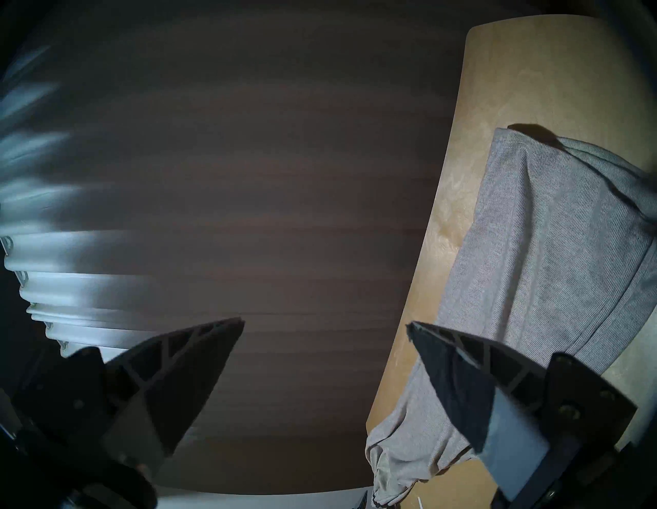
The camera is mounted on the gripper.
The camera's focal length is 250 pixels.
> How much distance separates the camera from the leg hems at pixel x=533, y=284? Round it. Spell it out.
Nine inches.
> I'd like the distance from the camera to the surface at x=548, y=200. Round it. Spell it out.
Nine inches.
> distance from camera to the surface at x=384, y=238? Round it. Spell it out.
Forty-two inches.
